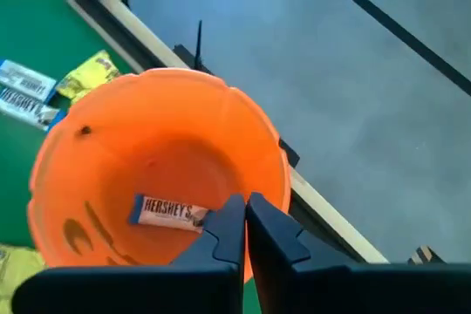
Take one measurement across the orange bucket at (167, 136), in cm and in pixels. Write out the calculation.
Physical size ~ 17.3 cm
Opposite edges: (28, 221), (266, 116)
Apparent size = sqrt((266 - 28)**2 + (221 - 116)**2) = 260 px
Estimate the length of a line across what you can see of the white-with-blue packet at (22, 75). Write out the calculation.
Physical size ~ 2.9 cm
Opposite edges: (16, 90), (26, 67)
Apparent size = sqrt((26 - 16)**2 + (90 - 67)**2) = 25 px
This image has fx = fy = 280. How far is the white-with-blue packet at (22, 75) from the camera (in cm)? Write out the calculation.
Depth = focal length * physical size / apparent size = 280 * 2.9 / 25 = 32.5 cm
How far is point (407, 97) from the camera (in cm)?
136.5
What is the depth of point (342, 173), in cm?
124.1
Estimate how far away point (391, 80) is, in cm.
138.3
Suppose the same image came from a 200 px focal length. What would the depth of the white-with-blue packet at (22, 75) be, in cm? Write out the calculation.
Depth = focal length * physical size / apparent size = 200 * 2.9 / 25 = 23.2 cm
